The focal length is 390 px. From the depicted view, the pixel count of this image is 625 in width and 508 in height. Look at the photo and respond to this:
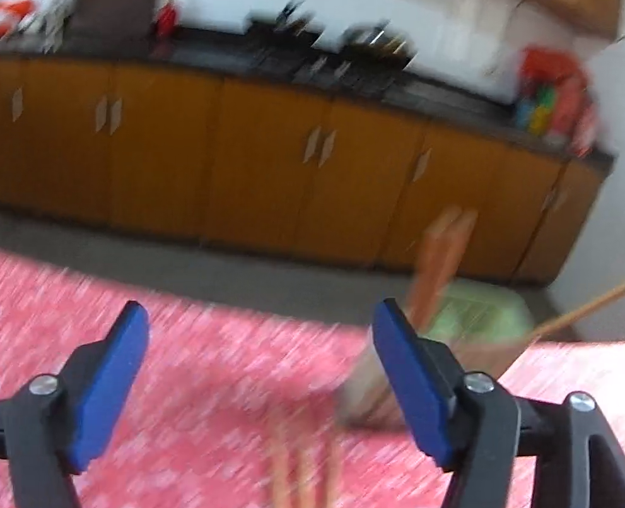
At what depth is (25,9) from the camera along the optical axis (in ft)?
3.96

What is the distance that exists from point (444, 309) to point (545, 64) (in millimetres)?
2016

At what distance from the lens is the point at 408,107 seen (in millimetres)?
1297

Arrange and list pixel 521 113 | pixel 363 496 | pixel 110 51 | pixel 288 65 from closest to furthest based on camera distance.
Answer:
pixel 363 496, pixel 110 51, pixel 288 65, pixel 521 113

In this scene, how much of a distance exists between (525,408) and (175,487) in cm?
27.6

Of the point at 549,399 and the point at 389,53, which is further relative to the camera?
the point at 389,53

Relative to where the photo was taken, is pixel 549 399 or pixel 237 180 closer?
pixel 549 399

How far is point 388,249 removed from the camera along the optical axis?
1.65 meters

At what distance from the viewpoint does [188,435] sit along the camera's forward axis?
0.972 feet

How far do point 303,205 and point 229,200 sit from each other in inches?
11.09

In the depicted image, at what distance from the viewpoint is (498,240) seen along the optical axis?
5.580 feet

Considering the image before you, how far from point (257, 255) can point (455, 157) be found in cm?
91.6

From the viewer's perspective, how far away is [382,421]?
339 millimetres

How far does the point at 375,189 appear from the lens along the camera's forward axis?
1473 mm

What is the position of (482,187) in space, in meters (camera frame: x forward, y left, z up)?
(1.525, -0.733, 0.264)

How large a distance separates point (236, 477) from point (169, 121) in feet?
3.98

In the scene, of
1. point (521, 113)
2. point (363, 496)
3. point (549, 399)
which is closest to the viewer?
point (363, 496)

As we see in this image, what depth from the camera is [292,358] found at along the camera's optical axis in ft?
1.33

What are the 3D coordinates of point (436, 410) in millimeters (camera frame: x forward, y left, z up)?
(79, -28, -35)

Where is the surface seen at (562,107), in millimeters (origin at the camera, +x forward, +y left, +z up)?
(1577, -1307, 686)

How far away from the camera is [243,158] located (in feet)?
4.37

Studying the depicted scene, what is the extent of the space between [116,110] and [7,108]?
495mm

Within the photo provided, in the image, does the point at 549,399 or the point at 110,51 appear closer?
the point at 549,399
